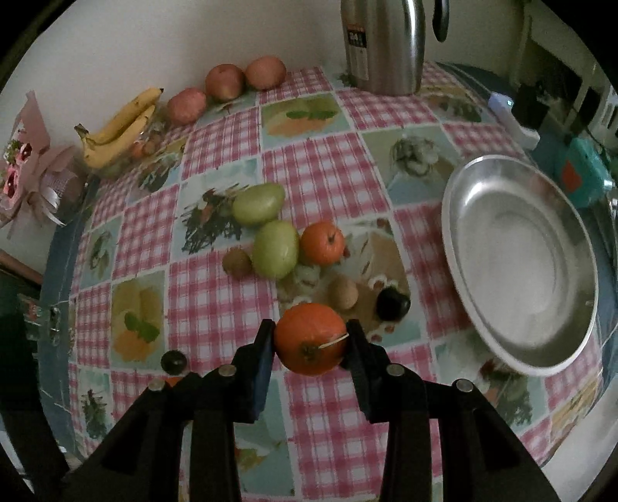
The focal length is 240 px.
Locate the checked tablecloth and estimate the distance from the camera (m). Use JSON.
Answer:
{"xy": [216, 294], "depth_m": 0.219}

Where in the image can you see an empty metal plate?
(579,270)

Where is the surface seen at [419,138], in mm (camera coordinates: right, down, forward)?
(139, -160, 242)

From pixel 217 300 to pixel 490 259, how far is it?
270 millimetres

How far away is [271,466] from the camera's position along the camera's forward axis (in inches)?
5.86

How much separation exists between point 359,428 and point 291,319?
0.125 m

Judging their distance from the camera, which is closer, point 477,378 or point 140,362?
point 477,378

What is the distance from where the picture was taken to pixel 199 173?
28.5cm

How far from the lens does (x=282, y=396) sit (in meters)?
0.175

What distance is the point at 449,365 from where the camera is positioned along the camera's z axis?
0.159 meters

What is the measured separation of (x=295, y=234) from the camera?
0.193 metres

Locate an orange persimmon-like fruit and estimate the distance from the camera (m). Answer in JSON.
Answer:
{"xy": [310, 339], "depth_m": 0.101}

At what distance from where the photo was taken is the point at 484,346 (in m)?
0.156

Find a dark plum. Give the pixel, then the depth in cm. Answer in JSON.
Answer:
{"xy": [393, 304], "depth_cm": 16.8}

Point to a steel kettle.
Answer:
(382,46)

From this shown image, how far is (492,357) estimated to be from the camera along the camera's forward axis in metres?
0.150

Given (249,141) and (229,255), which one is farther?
(249,141)

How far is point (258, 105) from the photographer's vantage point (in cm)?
32.0

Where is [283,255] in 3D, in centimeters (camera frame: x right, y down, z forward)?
(-1.9, -0.8, 18.6)

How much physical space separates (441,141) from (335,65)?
0.946 feet

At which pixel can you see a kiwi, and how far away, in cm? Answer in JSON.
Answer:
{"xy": [343, 292], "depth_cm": 17.7}

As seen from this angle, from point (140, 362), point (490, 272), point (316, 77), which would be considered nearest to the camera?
point (490, 272)

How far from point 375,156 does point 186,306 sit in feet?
0.861
